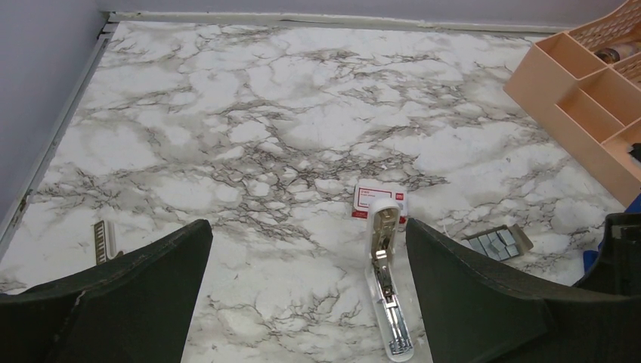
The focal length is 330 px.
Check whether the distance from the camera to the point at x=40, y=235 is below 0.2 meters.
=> nope
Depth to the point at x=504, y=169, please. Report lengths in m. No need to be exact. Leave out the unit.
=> 0.47
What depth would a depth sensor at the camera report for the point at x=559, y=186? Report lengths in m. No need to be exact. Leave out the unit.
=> 0.45
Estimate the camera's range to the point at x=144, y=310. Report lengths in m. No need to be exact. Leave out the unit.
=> 0.09
